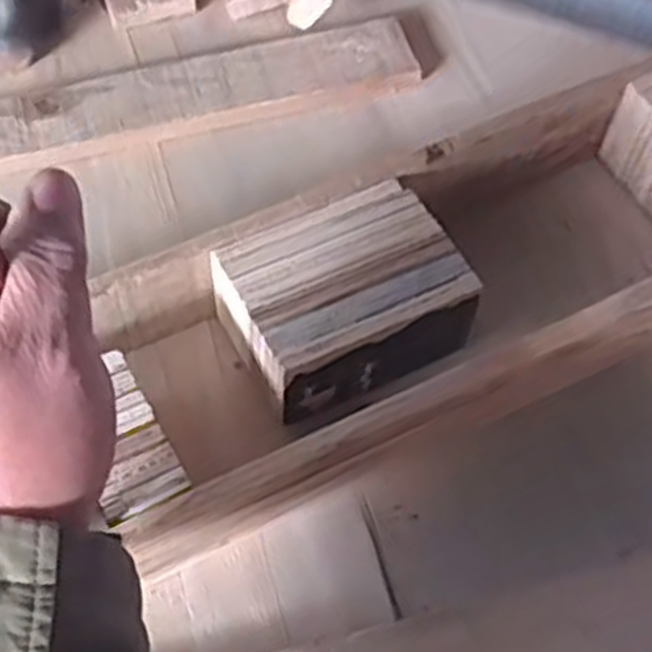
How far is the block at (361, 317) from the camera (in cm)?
53.9
